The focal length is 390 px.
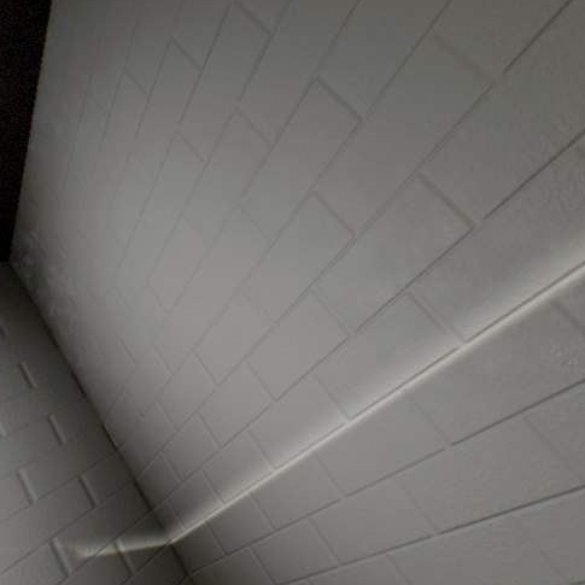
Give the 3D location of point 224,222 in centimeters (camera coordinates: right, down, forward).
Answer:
(-21, -22, 116)

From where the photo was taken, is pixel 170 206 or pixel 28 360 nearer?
pixel 170 206

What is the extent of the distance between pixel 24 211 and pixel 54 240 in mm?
333

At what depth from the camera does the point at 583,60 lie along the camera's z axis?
0.61 meters

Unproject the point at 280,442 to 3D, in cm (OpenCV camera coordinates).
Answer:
(-4, 48, 128)

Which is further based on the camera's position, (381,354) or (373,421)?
(373,421)

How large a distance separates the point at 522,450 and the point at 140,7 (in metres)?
1.57

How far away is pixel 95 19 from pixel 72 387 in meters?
1.75

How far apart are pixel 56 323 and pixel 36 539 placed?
1.01 meters

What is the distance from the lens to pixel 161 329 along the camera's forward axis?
152 centimetres

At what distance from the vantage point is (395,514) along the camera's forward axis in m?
1.08

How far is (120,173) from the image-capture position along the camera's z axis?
4.64ft

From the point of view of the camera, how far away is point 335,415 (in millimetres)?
1111

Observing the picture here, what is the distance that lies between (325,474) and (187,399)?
62 centimetres

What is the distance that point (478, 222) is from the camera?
765mm

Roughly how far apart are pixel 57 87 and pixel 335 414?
167cm

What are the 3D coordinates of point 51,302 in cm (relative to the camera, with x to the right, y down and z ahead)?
(-133, 5, 208)

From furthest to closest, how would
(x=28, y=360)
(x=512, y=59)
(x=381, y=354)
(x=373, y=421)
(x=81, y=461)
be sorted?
(x=28, y=360)
(x=81, y=461)
(x=373, y=421)
(x=381, y=354)
(x=512, y=59)

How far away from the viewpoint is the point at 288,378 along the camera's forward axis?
46.4 inches

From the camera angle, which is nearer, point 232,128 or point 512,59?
point 512,59

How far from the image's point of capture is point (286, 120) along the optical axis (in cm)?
95

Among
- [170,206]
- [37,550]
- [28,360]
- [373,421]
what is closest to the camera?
[373,421]

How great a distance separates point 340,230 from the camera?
0.94m
